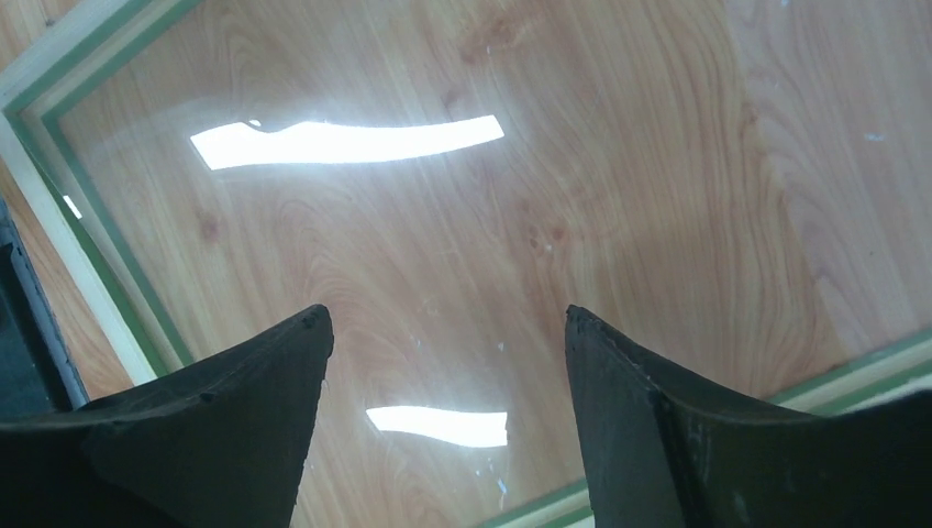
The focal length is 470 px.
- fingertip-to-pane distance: 93 millimetres.
